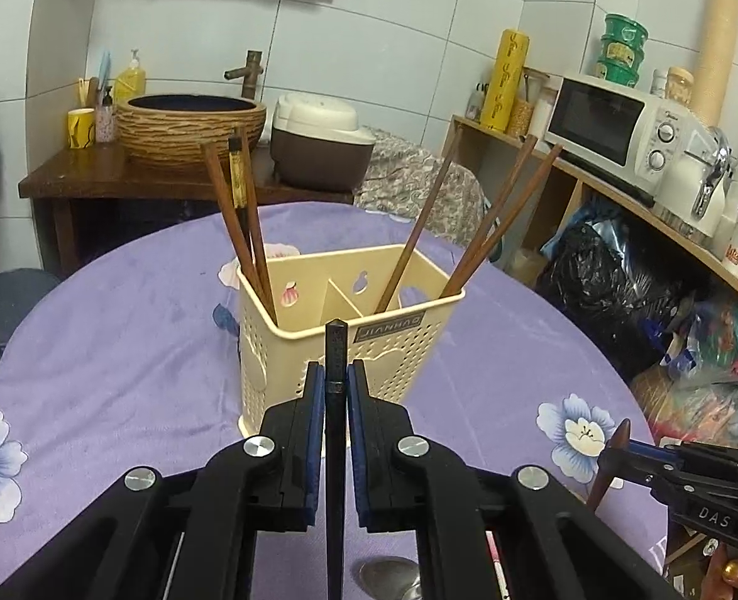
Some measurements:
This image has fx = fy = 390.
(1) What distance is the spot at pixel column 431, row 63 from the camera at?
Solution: approximately 45.4in
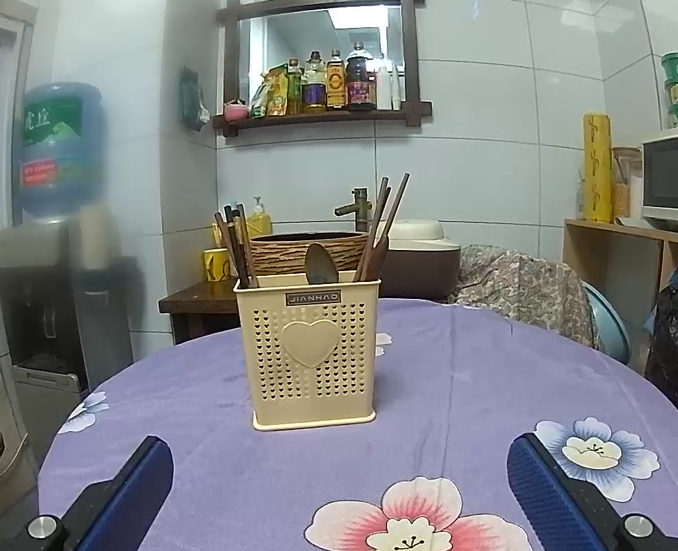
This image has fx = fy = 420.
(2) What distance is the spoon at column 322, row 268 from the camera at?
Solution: approximately 17.7in
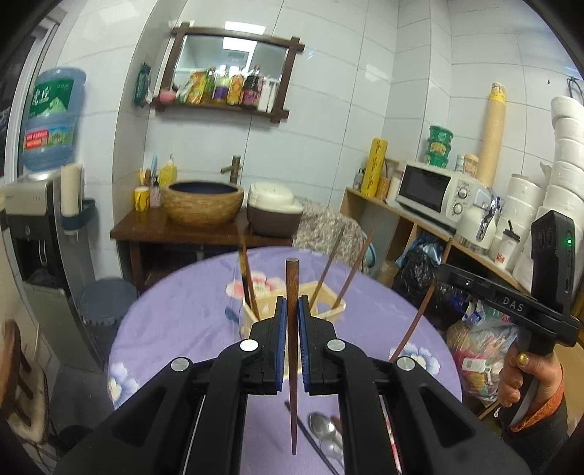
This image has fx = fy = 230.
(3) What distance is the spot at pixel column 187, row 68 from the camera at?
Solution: approximately 33.2in
